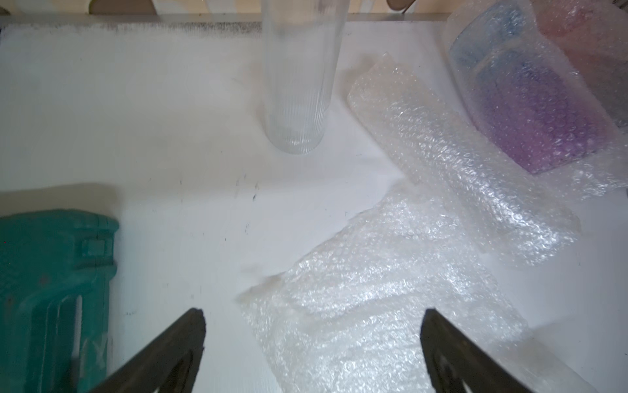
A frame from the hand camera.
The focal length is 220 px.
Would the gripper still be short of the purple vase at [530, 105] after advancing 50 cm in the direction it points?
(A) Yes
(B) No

(B)

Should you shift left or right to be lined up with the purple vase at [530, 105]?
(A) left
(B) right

(B)

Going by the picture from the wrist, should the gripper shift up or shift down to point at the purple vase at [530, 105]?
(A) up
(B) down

(A)

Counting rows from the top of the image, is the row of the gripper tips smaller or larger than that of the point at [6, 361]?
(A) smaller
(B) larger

(A)

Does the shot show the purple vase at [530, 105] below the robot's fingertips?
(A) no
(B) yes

(A)

